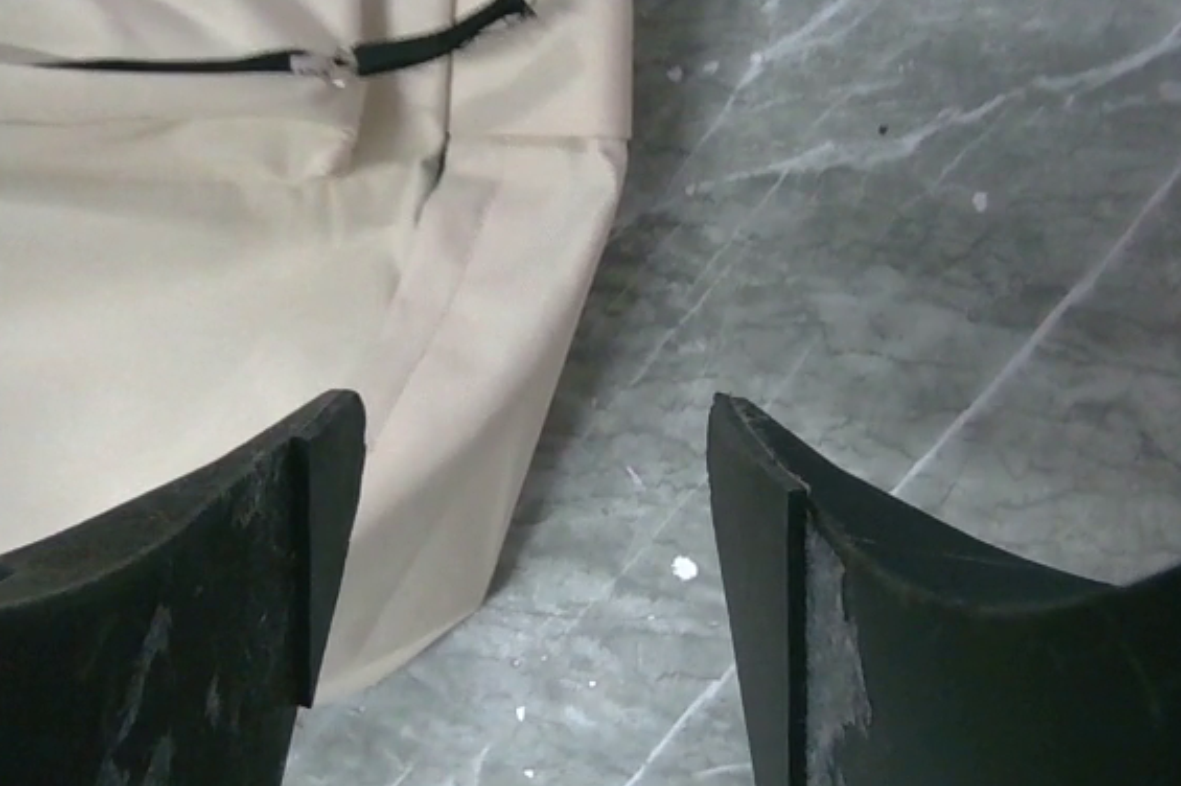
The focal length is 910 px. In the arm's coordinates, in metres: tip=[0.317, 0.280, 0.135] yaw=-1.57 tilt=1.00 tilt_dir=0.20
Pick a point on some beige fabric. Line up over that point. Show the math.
Beige fabric: pixel (28, 274)
Going straight down, the gripper lands at: (678, 407)
Offset right in the picture ~ -0.193 m
Offset up in the picture ~ 0.040 m
Picture right, in the arm's axes = (cos(yaw), sin(yaw)) = (cos(-1.57), sin(-1.57)) = (0.001, -1.000)
Picture up, in the arm's axes = (-sin(yaw), cos(yaw)) = (1.000, 0.001)
Move = offset right * picture right + offset up * picture up = -0.193 * (0.001, -1.000) + 0.040 * (1.000, 0.001) = (0.040, 0.193) m
Goal = tip + move = (0.317, 0.280) + (0.040, 0.193) = (0.357, 0.473) m
Distance to move = sqrt(0.040**2 + 0.193**2) = 0.197 m
Lined up to begin with (within 0.02 m)? 0.197 >= 0.02, so no
